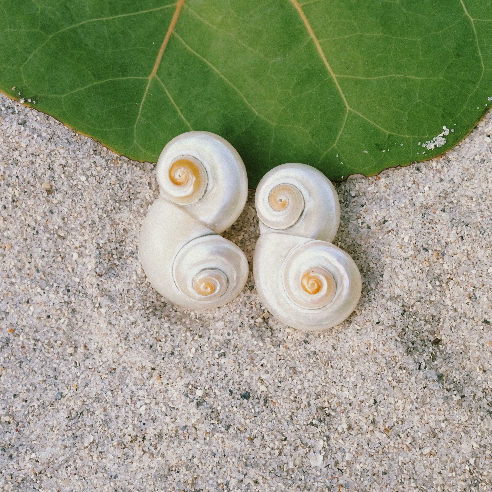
Q1. I need the length of the earring located at (196,223). A rough figure will do.
A1. Roughly 4 cm.

